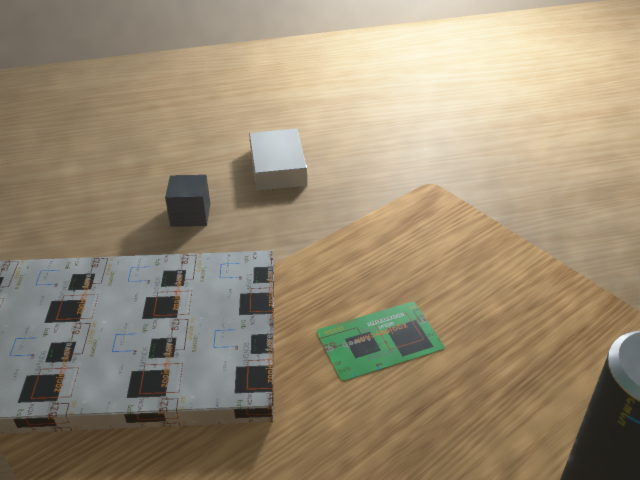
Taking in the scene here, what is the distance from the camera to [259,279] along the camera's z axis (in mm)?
583

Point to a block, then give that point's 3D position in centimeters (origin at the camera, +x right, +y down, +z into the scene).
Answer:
[188, 200], at (-11.8, -3.5, 64.4)

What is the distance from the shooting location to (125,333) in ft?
1.771

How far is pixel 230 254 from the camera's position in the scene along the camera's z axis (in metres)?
0.607

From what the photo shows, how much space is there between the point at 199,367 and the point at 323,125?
367 mm

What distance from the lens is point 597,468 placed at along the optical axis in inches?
15.70

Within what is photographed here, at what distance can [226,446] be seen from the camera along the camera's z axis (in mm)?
485

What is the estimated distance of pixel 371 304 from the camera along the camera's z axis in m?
0.584

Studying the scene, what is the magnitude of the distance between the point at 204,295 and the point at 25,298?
14.2cm

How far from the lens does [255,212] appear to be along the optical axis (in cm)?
67.8

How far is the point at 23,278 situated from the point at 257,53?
0.468 m

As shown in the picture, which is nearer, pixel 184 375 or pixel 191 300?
pixel 184 375

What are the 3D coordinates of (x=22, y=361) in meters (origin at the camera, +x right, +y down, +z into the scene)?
(-0.215, 0.088, 0.520)

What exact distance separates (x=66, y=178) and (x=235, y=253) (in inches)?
9.02

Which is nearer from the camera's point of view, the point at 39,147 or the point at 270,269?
the point at 270,269

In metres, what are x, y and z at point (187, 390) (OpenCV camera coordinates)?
(-0.092, 0.105, 0.499)

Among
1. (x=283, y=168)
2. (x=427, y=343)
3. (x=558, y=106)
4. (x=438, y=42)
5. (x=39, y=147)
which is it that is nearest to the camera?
(x=427, y=343)

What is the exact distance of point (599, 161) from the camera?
2.417 ft

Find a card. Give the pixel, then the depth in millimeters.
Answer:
(379, 340), 554 millimeters
